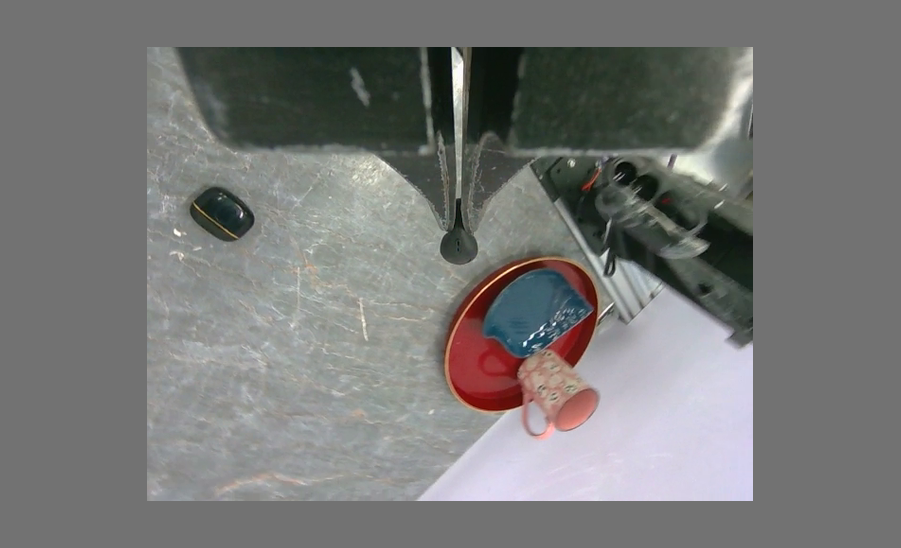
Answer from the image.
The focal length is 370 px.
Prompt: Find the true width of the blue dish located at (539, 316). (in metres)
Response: 0.150

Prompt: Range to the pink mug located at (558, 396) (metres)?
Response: 0.582

